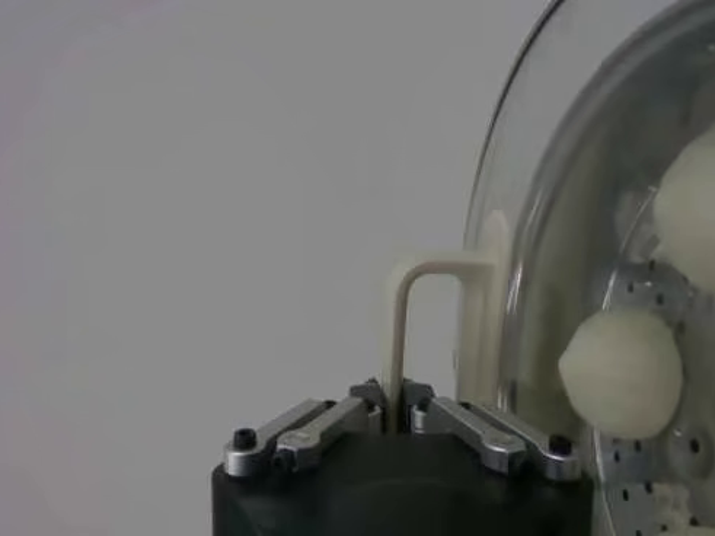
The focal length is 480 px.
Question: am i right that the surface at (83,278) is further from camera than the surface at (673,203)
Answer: yes

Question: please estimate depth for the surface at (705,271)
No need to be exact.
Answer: Approximately 20 cm.

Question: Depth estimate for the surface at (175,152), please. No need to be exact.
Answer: About 47 cm from the camera.

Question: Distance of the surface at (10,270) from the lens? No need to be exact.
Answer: Its depth is about 49 cm.

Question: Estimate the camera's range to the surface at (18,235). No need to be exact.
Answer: It's about 48 cm away.

